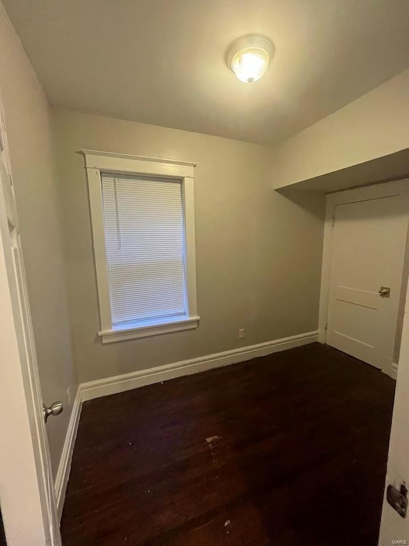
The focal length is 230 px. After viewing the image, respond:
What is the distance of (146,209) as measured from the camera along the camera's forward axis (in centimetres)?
228

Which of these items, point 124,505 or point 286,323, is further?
point 286,323

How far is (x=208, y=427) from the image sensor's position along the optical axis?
186cm

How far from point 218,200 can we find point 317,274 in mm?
1798

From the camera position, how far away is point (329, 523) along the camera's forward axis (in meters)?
1.21

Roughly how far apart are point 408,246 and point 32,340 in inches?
123

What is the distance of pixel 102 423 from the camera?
1918mm

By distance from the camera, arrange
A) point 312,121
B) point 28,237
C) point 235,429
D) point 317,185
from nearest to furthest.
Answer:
1. point 28,237
2. point 235,429
3. point 312,121
4. point 317,185

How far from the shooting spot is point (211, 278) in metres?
2.60

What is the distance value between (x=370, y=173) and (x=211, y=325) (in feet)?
7.26

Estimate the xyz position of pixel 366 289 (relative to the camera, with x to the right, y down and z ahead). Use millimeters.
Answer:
(1940, 199, 2744)

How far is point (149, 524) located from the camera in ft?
3.99

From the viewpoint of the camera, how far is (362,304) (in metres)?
2.79

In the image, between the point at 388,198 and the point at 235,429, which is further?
the point at 388,198

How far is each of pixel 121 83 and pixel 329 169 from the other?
1.84 metres

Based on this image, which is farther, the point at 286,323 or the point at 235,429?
the point at 286,323

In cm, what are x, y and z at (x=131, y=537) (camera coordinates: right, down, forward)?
(-37, 134, 116)

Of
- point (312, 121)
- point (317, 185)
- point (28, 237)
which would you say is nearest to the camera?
point (28, 237)

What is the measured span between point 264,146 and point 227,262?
4.60ft

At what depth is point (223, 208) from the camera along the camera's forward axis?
100 inches

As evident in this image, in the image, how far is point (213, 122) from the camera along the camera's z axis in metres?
2.14

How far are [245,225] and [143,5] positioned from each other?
74.9 inches

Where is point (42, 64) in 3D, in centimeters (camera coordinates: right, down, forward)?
(-101, -130, 143)
